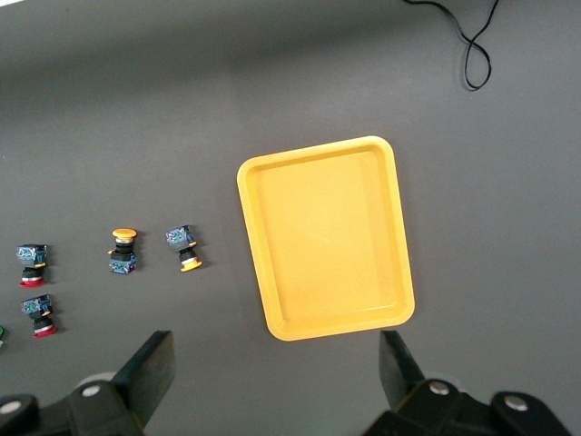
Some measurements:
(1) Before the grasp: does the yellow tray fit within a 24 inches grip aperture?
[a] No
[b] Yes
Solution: [b]
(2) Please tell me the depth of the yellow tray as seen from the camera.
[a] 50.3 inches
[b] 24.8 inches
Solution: [b]
